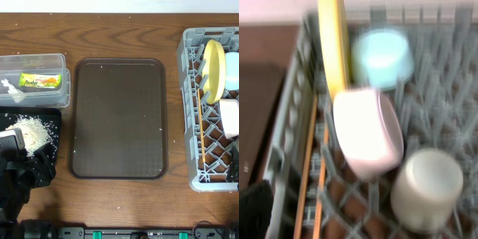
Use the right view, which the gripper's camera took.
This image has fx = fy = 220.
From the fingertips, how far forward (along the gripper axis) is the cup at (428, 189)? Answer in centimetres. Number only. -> 8.5
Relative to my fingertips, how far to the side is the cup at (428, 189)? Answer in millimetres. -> right by 50
